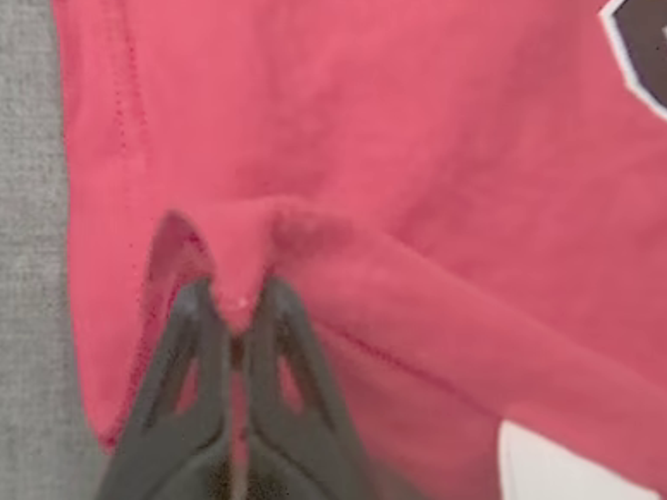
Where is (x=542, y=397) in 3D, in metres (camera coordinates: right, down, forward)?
(0.032, 0.023, 0.133)

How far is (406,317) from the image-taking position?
0.12 meters

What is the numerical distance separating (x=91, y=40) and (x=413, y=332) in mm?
92

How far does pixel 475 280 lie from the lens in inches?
7.08

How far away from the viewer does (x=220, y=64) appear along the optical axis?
0.17m

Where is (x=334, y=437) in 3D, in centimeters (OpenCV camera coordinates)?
(0.0, 1.8, 8.0)

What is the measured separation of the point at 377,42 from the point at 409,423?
9.5 cm

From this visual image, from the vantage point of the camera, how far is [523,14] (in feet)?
0.67

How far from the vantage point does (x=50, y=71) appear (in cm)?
16.7

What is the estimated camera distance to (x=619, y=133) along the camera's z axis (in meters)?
0.20

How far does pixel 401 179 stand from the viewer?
180 mm

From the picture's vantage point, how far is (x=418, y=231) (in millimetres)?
178

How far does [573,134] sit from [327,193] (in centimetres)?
6.4

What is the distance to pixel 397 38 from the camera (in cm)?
19.1

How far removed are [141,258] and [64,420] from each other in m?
0.03

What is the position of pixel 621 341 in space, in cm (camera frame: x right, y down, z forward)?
(6.1, 1.9, 18.8)

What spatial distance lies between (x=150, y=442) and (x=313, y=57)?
0.12m
